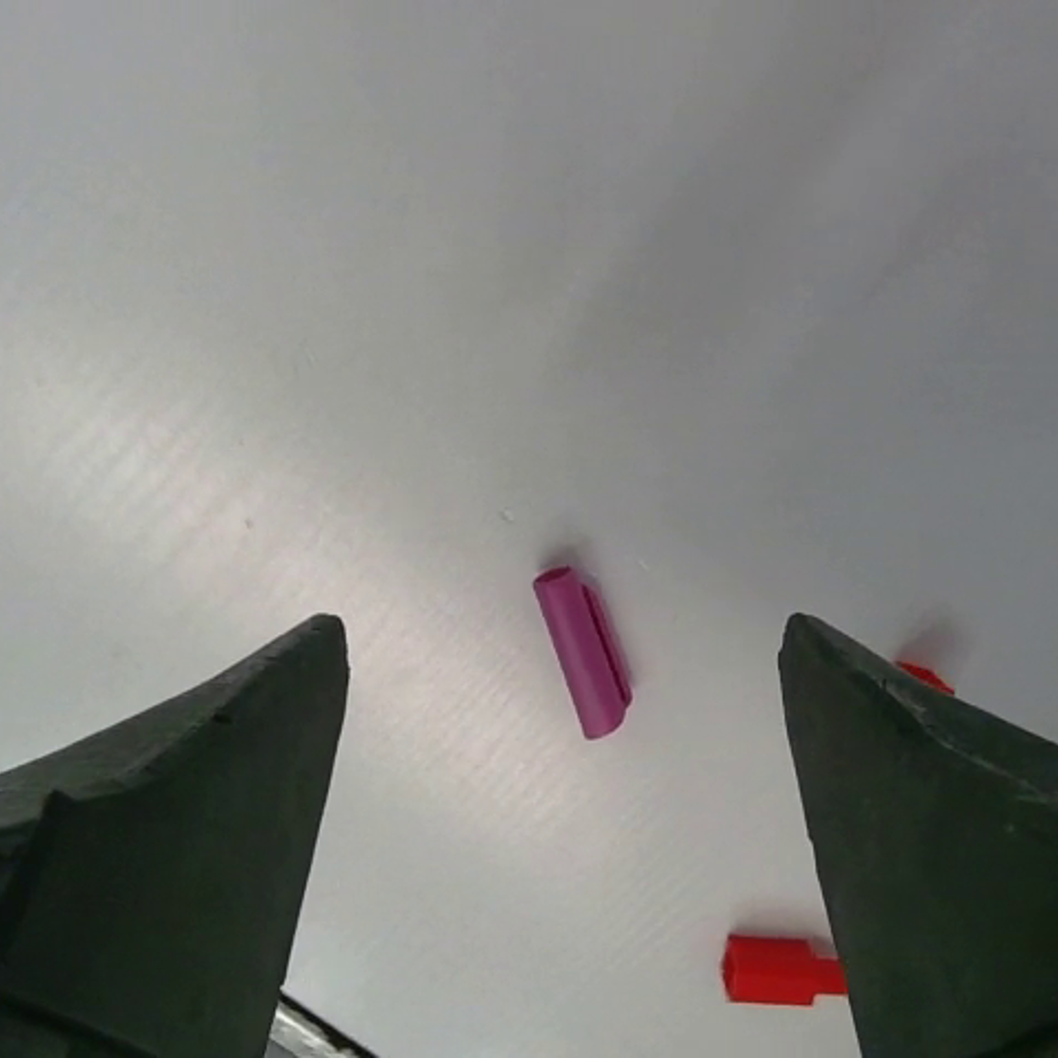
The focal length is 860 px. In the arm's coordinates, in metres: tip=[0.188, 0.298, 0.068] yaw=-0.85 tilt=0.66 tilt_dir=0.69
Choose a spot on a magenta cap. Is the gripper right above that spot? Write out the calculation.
Magenta cap: at (578, 627)
Spot straight below the gripper: (556, 539)
Error right in the image ≈ 0.005 m
Error up in the image ≈ -0.019 m
Image right, in the arm's axes = (cos(yaw), sin(yaw)) = (cos(-0.85), sin(-0.85)) = (0.660, -0.751)
Image up, in the arm's axes = (-sin(yaw), cos(yaw)) = (0.751, 0.660)
Move = error right * image right + error up * image up = 0.005 * (0.660, -0.751) + (-0.019) * (0.751, 0.660) = (-0.011, -0.016) m
Target = tip + move = (0.188, 0.298) + (-0.011, -0.016) = (0.177, 0.282) m
Distance to move = sqrt((-0.011)^2 + (-0.016)^2) = 0.019 m
Lined up (within 0.02 m)? 0.019 < 0.02, so yes
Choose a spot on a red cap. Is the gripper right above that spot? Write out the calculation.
Red cap: at (779, 970)
Spot straight below the gripper: (556, 539)
Error right in the image ≈ 0.059 m
Error up in the image ≈ -0.117 m
Image right, in the arm's axes = (cos(yaw), sin(yaw)) = (cos(-0.85), sin(-0.85)) = (0.660, -0.751)
Image up, in the arm's axes = (-sin(yaw), cos(yaw)) = (0.751, 0.660)
Move = error right * image right + error up * image up = 0.059 * (0.660, -0.751) + (-0.117) * (0.751, 0.660) = (-0.049, -0.122) m
Target = tip + move = (0.188, 0.298) + (-0.049, -0.122) = (0.139, 0.176) m
Distance to move = sqrt((-0.049)^2 + (-0.122)^2) = 0.131 m
Lined up (within 0.02 m)? 0.131 >= 0.02, so no
